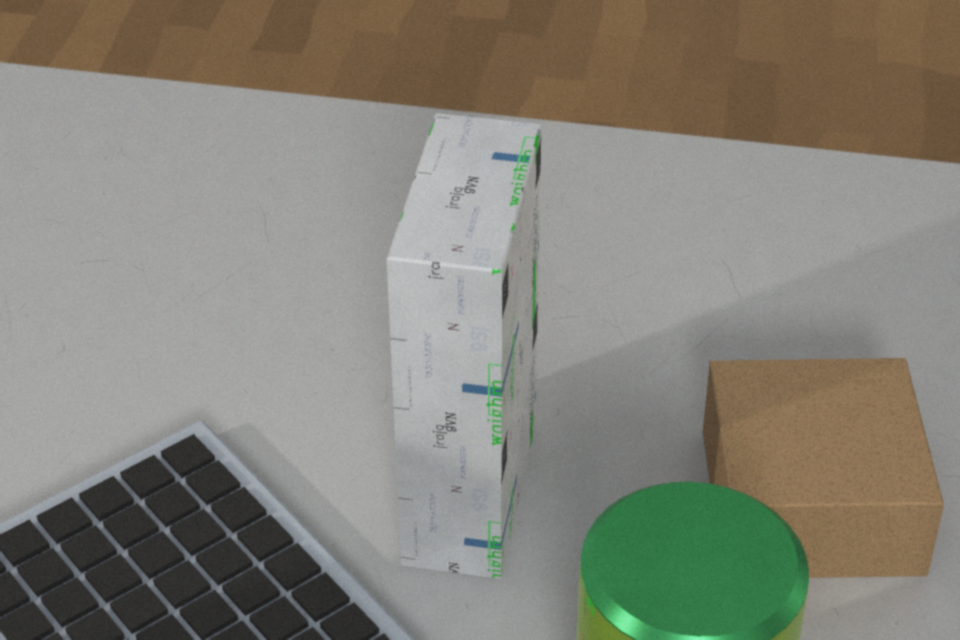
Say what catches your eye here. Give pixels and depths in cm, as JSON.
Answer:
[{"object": "box", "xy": [465, 341], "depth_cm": 68.4}]

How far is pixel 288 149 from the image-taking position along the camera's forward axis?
3.201 feet

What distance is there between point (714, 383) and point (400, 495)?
13.9 centimetres

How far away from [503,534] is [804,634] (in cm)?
12.1

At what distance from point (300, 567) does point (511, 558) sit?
85 mm

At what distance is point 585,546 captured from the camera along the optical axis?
0.638m

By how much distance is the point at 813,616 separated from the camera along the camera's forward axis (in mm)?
752

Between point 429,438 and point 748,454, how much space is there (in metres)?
0.129

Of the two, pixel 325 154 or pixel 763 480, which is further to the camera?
pixel 325 154

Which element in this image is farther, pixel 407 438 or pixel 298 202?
pixel 298 202

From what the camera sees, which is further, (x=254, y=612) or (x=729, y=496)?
(x=254, y=612)

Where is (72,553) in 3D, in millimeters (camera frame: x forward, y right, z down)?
(755, -158, 90)

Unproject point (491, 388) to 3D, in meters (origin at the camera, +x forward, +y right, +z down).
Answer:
(0.697, 0.004, 0.024)

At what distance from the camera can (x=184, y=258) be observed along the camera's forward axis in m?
0.913

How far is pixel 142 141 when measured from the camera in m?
0.981

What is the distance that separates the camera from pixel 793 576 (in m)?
0.624

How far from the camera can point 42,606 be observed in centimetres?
74.0

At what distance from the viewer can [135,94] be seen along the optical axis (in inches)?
39.82
